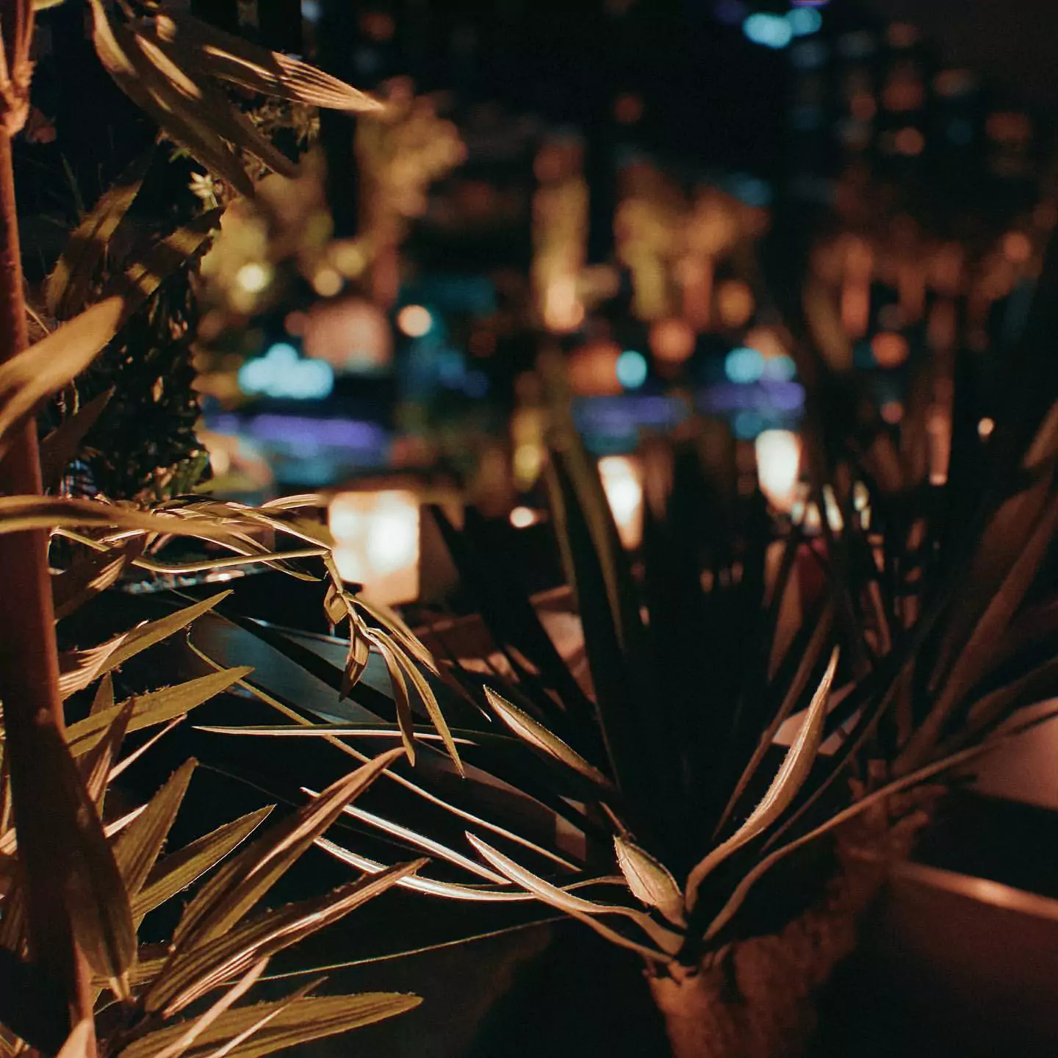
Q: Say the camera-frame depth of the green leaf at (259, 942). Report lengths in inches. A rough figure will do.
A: 43 in
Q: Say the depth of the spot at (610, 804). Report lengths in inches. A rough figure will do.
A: 51 in
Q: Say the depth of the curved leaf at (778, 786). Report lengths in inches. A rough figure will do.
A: 46 in
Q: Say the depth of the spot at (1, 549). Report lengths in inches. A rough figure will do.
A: 40 in
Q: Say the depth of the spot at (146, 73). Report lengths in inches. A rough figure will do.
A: 39 in
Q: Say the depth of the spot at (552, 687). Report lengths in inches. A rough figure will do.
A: 54 in
